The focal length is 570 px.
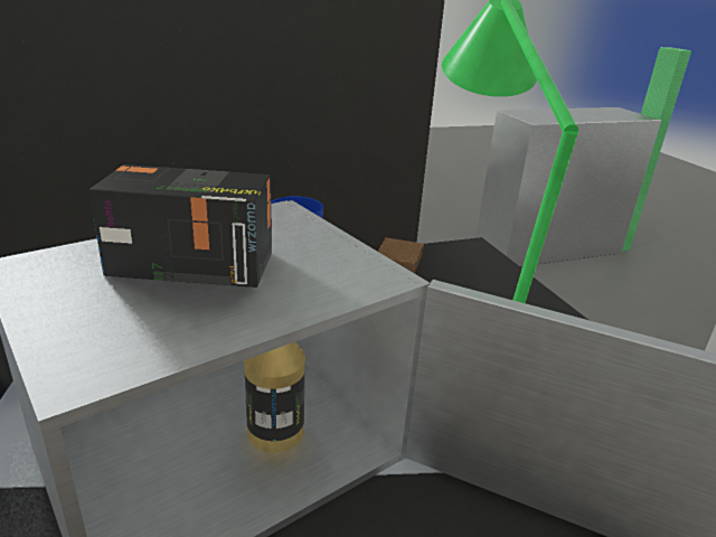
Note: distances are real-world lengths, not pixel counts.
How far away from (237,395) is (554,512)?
34.2cm

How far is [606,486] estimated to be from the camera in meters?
0.483

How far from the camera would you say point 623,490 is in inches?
18.79

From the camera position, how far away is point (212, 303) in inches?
17.09

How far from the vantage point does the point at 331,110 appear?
1.161 metres

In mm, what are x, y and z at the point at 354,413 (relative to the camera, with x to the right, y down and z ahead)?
(-4, 157, 615)

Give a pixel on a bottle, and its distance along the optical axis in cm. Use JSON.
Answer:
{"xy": [275, 398], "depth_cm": 52.7}

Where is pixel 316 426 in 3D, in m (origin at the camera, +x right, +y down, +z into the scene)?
(-0.044, 0.166, 0.593)

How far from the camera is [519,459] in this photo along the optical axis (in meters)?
0.511

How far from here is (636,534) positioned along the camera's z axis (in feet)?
1.606

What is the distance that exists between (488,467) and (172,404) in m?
0.334

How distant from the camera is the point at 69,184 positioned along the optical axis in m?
1.051

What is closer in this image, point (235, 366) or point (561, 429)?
point (561, 429)

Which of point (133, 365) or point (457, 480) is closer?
point (133, 365)

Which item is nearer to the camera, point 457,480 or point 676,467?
point 676,467

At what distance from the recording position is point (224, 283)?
0.459 m

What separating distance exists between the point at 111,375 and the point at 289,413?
0.724 feet

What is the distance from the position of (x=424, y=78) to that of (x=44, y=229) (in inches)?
32.18
